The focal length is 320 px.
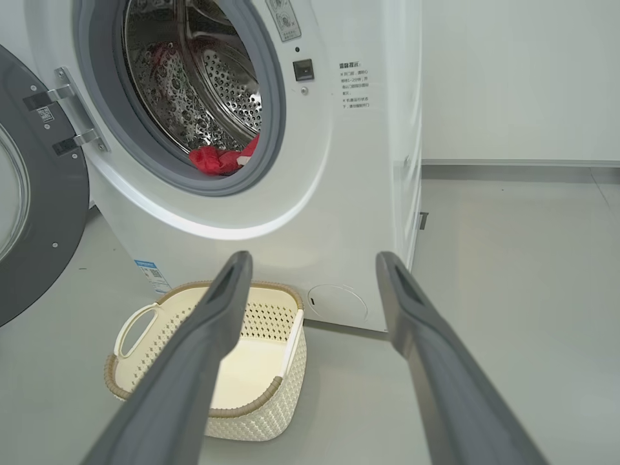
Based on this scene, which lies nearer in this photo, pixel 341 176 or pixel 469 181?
pixel 341 176

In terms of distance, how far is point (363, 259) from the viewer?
481 mm

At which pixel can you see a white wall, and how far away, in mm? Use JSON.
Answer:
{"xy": [534, 78], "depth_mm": 763}

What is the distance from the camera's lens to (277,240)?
51.2cm

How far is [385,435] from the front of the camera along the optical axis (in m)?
0.438

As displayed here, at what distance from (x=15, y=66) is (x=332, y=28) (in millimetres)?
455

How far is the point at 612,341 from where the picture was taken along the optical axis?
0.491 m

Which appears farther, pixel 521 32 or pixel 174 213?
pixel 521 32

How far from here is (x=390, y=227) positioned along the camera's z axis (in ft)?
1.432

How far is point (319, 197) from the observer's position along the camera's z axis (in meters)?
0.442

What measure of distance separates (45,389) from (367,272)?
70.9cm

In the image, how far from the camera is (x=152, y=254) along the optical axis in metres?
0.659

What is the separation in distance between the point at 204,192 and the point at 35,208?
250mm

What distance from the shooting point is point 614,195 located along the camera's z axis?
0.809 metres

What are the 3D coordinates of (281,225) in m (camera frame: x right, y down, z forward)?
(-0.045, -0.012, 0.493)

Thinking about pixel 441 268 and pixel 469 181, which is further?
pixel 469 181

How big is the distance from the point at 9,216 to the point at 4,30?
11.25 inches

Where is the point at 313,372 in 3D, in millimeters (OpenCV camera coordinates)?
(5, 248, 547)
